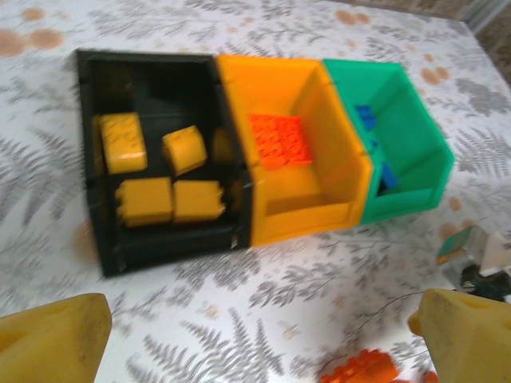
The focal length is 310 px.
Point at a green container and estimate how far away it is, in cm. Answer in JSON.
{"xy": [405, 140], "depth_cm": 38.7}
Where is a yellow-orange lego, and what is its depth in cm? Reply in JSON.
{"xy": [121, 132], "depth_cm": 29.2}
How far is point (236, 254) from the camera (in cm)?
30.0
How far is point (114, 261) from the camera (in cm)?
22.6
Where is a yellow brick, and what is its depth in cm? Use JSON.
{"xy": [197, 199], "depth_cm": 27.5}
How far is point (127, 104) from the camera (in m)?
0.308
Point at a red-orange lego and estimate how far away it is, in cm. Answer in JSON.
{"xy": [373, 366], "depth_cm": 26.2}
